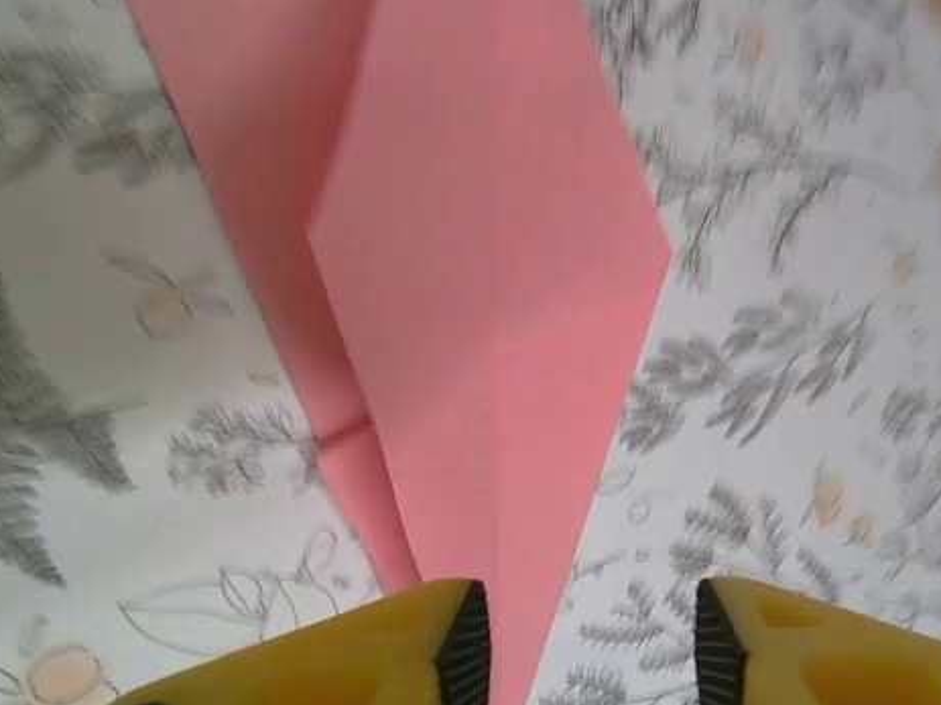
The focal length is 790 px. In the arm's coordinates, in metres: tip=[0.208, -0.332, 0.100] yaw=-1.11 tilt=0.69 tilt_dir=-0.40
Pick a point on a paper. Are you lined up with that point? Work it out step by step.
Paper: at (383, 45)
Going straight down, the gripper lands at: (374, 478)
Offset right in the image ≈ 0.001 m
Offset up in the image ≈ 0.090 m
Image right, in the arm's axes = (cos(yaw), sin(yaw)) = (cos(-1.11), sin(-1.11)) = (0.445, -0.896)
Image up, in the arm's axes = (-sin(yaw), cos(yaw)) = (0.896, 0.445)
Move = offset right × image right + offset up × image up = 0.001 × (0.445, -0.896) + 0.090 × (0.896, 0.445) = (0.081, 0.039) m
Target = tip + move = (0.208, -0.332) + (0.081, 0.039) = (0.289, -0.293) m
Length of the move = √(0.081² + 0.039²) = 0.090 m
Lined up (within 0.02 m)? 0.090 ≥ 0.02, so no
